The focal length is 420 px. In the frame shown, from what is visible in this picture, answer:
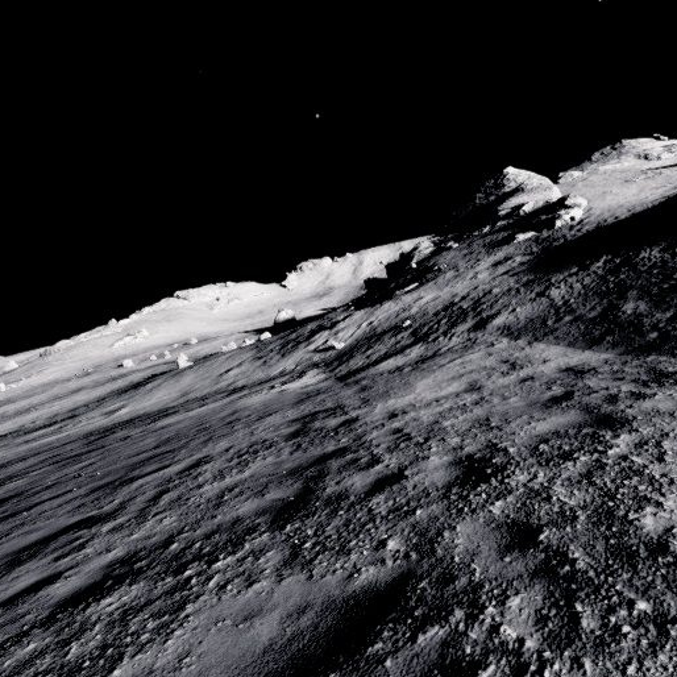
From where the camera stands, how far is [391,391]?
1143 centimetres

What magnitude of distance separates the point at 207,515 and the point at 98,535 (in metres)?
1.72

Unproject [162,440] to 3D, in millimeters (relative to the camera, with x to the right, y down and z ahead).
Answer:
(-5429, 3114, 13026)

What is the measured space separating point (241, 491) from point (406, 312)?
22.5 meters

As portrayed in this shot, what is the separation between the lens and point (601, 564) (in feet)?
9.20

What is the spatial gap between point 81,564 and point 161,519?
41.6 inches

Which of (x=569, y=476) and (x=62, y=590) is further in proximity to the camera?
(x=62, y=590)

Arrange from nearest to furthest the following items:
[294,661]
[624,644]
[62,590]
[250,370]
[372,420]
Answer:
[624,644], [294,661], [62,590], [372,420], [250,370]

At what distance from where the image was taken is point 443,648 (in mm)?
2447

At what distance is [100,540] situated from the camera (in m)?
5.75

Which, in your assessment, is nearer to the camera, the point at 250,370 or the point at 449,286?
the point at 250,370

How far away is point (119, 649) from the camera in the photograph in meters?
3.21

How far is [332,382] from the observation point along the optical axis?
17.5 m

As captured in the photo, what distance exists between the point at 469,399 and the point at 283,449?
3.87 metres

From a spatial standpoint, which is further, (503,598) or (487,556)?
(487,556)

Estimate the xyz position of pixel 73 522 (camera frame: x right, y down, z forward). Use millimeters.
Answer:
(-4312, 2962, 6903)

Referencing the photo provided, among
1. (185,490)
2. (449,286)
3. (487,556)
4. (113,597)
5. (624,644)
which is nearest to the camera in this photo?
(624,644)

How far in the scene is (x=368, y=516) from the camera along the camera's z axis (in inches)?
172

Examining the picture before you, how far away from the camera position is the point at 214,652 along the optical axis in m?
2.91

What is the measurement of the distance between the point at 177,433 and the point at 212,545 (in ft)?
31.9

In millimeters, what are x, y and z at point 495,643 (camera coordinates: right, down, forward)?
(830, 1610, 2389)

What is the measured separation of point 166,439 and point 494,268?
27.6 m

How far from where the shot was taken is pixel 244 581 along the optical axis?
3.73 m
